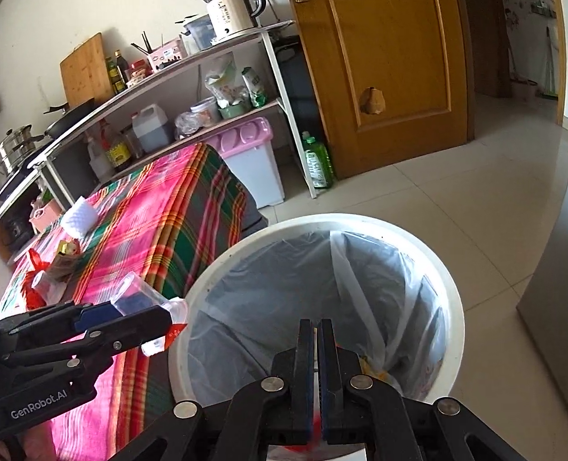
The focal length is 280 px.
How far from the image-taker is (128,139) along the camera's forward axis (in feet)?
3.868

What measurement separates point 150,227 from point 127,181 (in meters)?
0.295

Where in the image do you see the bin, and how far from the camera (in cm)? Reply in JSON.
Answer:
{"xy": [337, 222], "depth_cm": 28.1}

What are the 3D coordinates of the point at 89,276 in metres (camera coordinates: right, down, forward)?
(-0.240, 0.049, 0.278)

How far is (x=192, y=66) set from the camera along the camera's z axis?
90.8 cm

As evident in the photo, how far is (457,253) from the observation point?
0.735 metres

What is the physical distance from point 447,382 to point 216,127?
1.271 meters

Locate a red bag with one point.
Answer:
(33, 280)

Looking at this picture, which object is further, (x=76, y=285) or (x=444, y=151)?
(x=444, y=151)

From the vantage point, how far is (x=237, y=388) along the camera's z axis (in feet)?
0.843

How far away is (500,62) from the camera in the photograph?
157.7 cm

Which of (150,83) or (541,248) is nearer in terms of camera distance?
(541,248)

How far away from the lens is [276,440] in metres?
0.060

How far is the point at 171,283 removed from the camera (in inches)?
9.97

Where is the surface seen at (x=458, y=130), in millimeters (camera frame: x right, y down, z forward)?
(869, -544, 1164)

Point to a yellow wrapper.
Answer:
(65,258)

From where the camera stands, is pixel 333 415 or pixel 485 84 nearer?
pixel 333 415

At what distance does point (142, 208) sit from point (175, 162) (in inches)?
5.95

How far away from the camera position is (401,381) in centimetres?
25.3

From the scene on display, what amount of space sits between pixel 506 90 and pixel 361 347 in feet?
9.133

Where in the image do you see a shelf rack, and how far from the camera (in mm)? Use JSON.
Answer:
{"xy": [223, 45], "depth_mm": 783}
